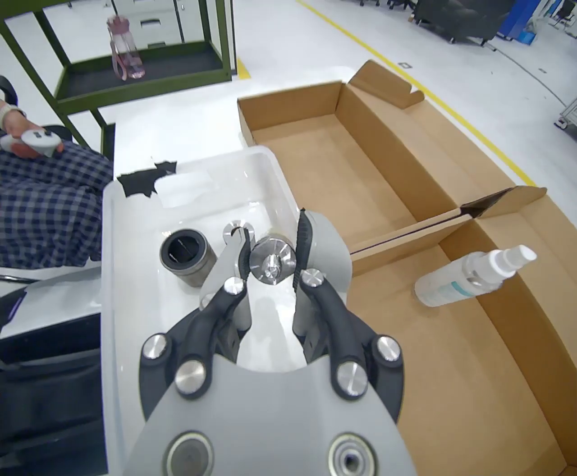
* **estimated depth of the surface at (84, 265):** 49 centimetres
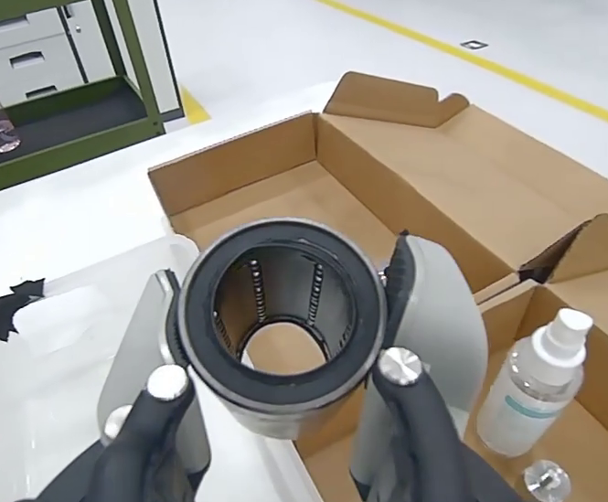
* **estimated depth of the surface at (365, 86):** 54 centimetres
